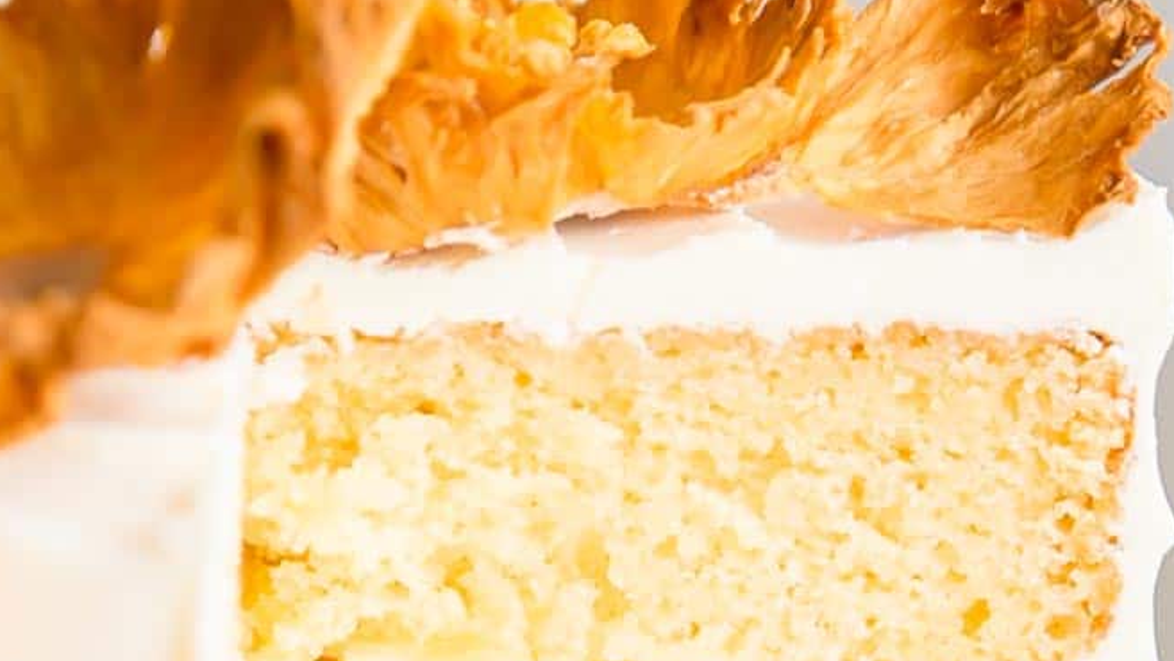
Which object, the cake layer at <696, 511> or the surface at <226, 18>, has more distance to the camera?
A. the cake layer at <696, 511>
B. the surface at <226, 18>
A. the cake layer at <696, 511>
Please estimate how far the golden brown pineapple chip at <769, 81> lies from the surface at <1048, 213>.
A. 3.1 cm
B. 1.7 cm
A. 3.1 cm
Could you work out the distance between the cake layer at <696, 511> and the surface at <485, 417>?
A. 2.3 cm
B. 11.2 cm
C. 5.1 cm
A. 2.3 cm
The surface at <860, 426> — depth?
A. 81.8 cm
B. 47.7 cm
B. 47.7 cm
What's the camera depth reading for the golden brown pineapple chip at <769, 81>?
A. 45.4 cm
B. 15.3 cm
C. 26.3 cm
A. 45.4 cm
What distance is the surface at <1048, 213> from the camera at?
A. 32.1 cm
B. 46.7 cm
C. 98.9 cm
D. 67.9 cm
B. 46.7 cm
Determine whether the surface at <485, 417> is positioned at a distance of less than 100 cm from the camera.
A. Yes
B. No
A. Yes
